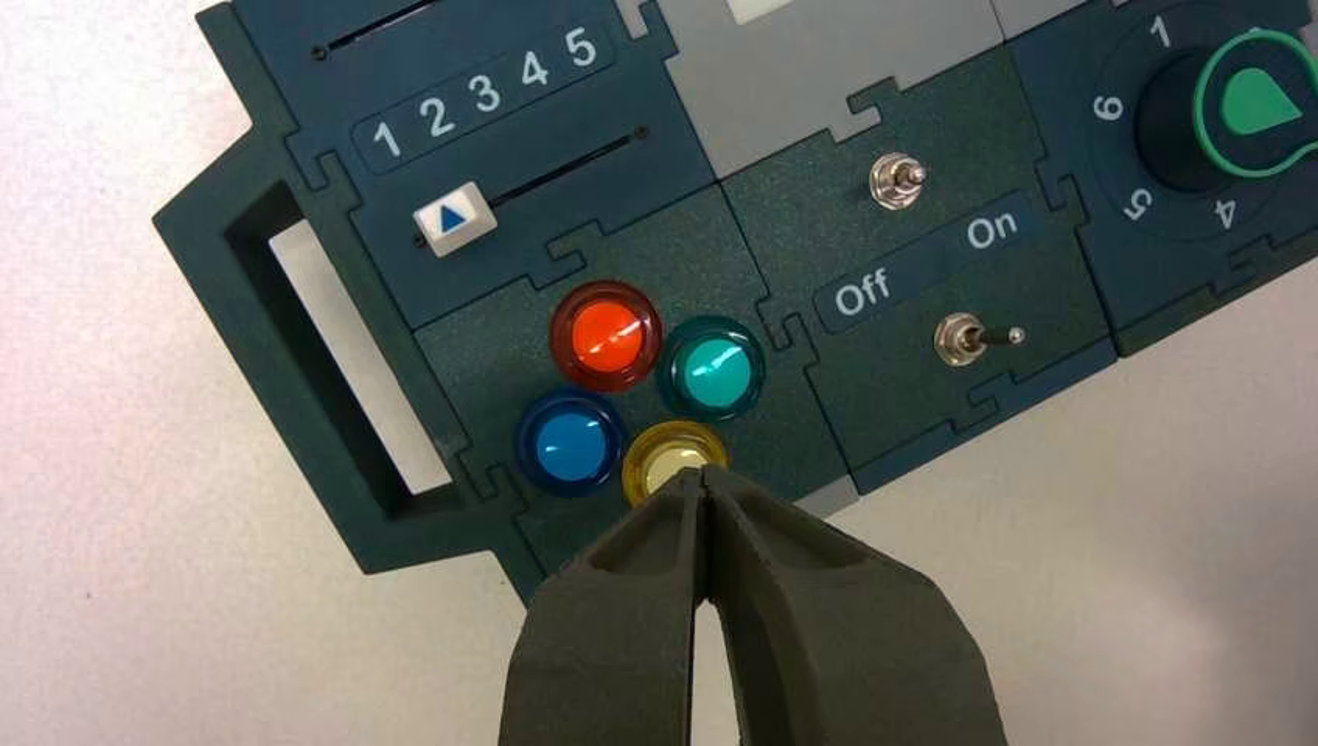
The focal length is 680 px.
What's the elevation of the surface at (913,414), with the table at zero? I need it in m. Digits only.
0.086

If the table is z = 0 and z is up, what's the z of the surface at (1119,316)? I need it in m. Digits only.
0.086

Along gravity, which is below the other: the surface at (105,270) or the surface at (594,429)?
surface at (105,270)

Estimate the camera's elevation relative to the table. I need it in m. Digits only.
0.285

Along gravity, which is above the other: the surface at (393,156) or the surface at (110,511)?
surface at (393,156)

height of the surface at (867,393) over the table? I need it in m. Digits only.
0.086

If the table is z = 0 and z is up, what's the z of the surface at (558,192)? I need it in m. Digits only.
0.087

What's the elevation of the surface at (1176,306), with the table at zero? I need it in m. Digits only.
0.087

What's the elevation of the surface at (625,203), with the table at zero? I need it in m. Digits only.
0.087

